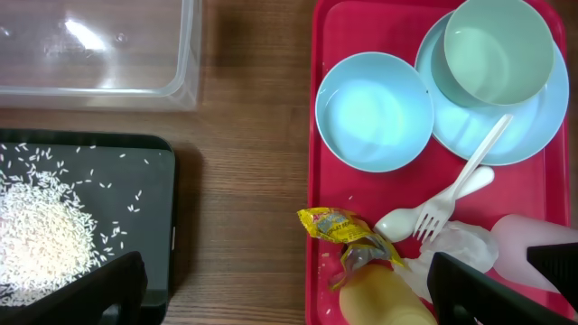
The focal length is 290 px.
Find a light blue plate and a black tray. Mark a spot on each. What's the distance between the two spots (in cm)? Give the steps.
Light blue plate: at (374, 111), depth ≈ 33.0 cm
Black tray: at (133, 175), depth ≈ 30.8 cm
Gap in the image plane ≈ 27.0 cm
Depth gap = 33.0 − 30.8 = 2.2 cm
Distance = √(gap in the image plane² + depth gap²) = √(27.0² + 2.2²) = 27.1 cm
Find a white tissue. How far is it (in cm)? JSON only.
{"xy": [464, 240], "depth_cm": 29.5}
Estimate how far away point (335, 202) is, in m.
0.323
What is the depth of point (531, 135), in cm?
33.4
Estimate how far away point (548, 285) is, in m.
0.275
